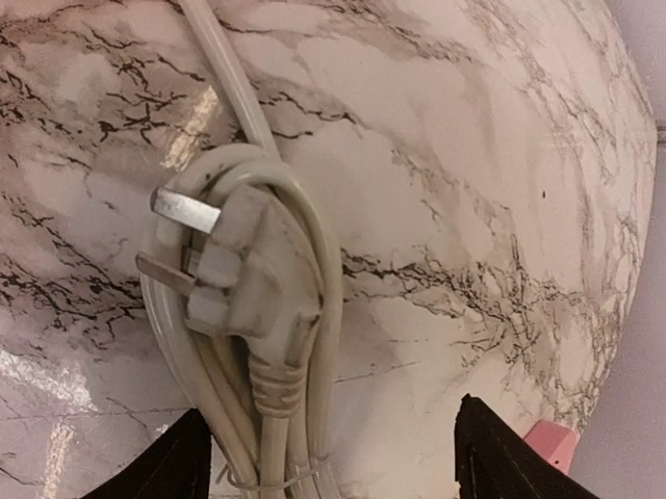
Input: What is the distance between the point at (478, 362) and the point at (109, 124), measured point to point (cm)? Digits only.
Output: 18.5
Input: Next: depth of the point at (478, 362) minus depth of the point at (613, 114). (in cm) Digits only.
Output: -7.0
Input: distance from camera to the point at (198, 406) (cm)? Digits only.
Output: 8.9
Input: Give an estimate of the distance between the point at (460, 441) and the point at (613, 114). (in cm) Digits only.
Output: 31.8
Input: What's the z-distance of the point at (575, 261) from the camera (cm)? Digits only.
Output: 20.8
